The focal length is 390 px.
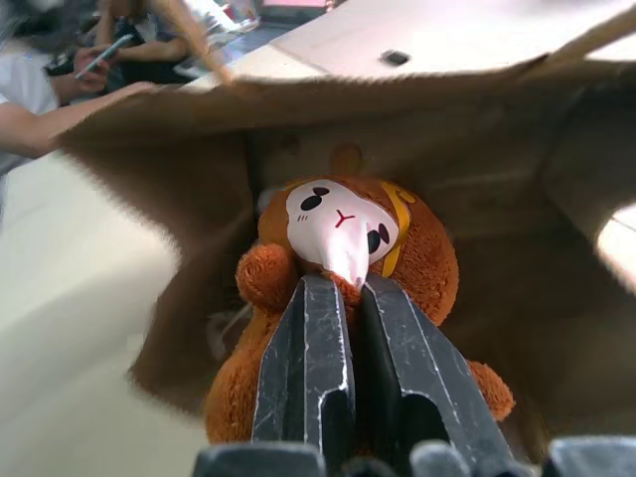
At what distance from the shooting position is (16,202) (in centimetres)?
43.1

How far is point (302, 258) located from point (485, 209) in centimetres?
8.7

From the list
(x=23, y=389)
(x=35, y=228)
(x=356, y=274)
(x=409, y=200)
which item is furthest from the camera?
(x=35, y=228)

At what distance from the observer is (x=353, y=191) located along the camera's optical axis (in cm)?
12.2

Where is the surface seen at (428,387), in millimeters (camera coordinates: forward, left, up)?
(59, -18, -23)

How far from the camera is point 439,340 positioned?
0.067 m

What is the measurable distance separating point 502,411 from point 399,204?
0.220 feet

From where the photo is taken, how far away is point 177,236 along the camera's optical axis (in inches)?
6.07

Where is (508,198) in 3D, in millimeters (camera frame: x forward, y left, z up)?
(153, -77, 16)

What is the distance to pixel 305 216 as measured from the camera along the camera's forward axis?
0.369 feet

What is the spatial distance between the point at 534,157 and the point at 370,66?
32.6 cm

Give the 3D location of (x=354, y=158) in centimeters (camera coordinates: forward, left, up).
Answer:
(14.4, -1.5, 3.0)

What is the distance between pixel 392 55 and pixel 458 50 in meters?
0.073

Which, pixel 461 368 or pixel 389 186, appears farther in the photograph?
pixel 389 186

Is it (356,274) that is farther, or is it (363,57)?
(363,57)

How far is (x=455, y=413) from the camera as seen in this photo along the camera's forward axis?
5.6 centimetres

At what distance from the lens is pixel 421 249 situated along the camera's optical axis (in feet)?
0.395

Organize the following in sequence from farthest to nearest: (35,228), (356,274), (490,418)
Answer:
(35,228) > (356,274) > (490,418)

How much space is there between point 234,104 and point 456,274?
8.5cm

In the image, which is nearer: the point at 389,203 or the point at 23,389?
the point at 389,203

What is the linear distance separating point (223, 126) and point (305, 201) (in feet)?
0.133

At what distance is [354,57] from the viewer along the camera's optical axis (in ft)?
1.524

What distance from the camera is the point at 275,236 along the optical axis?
0.118m
